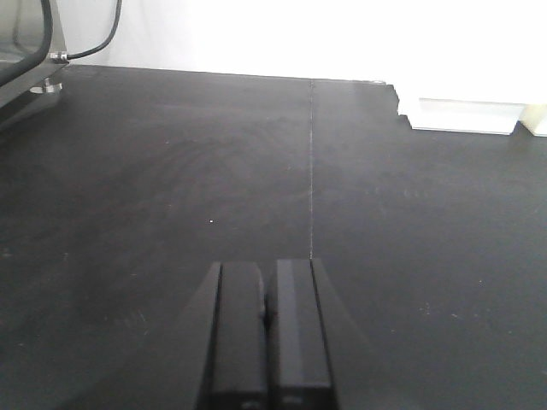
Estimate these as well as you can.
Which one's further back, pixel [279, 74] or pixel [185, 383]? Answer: pixel [279, 74]
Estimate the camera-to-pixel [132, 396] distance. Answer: 64 millimeters
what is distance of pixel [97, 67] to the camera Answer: 774 millimeters
